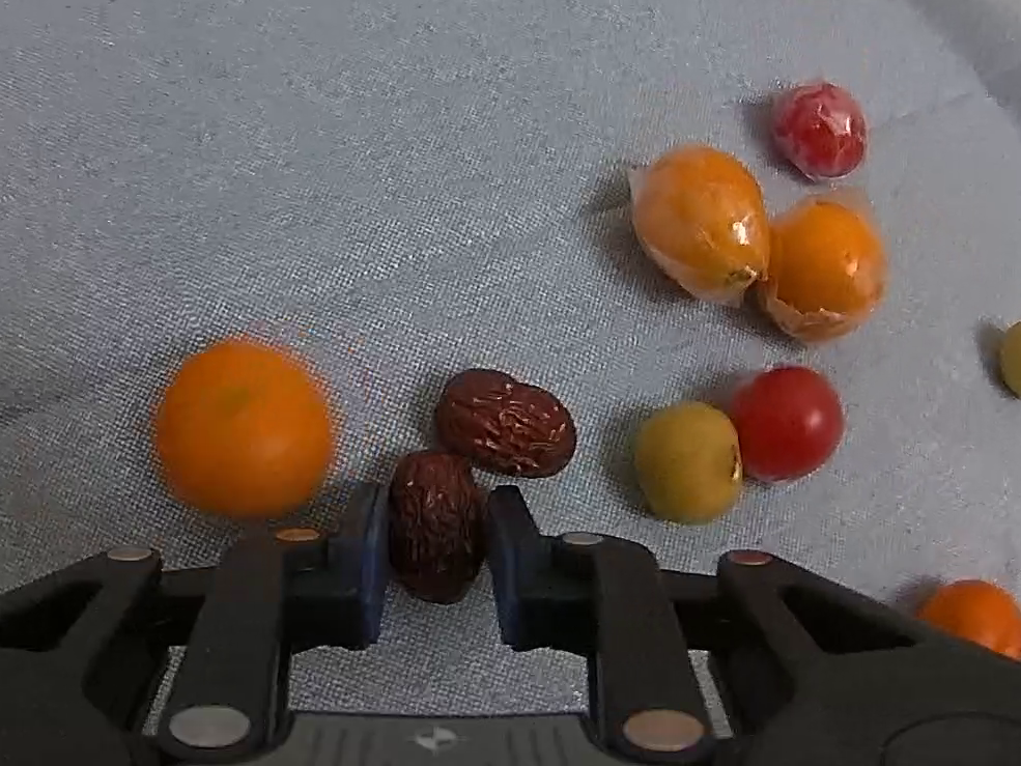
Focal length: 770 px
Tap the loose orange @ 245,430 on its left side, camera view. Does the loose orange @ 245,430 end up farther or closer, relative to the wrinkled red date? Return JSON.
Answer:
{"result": "closer"}
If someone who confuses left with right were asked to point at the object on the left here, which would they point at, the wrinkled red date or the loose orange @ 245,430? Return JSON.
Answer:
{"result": "the wrinkled red date"}
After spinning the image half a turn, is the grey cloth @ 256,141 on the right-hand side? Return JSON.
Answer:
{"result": "yes"}
